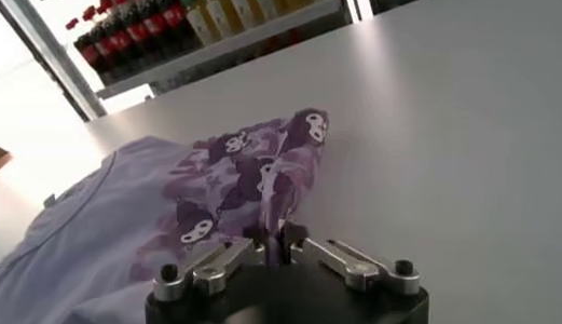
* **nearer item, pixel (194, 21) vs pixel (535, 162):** pixel (535, 162)
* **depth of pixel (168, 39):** 110.2 cm
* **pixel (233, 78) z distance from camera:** 51.6 cm
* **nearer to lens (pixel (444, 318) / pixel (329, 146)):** pixel (444, 318)
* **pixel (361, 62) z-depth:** 39.0 cm
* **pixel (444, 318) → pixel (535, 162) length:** 10.5 cm
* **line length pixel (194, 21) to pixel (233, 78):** 63.2 cm
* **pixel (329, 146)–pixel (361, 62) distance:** 14.6 cm
